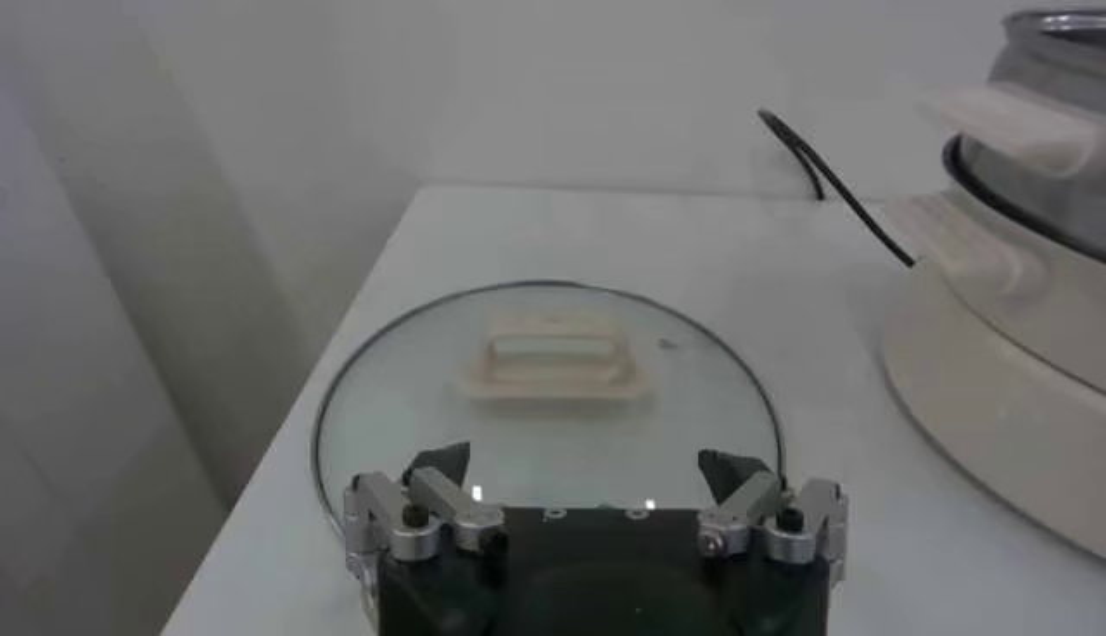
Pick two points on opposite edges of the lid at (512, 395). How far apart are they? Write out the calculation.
Real span ≈ 28.2 cm
Endpoints: (325, 397), (762, 393)
Span in pixels = √((762 − 325)² + (397 − 393)²) = 437 px
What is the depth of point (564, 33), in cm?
54.5
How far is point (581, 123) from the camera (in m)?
0.594
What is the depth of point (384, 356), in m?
0.384
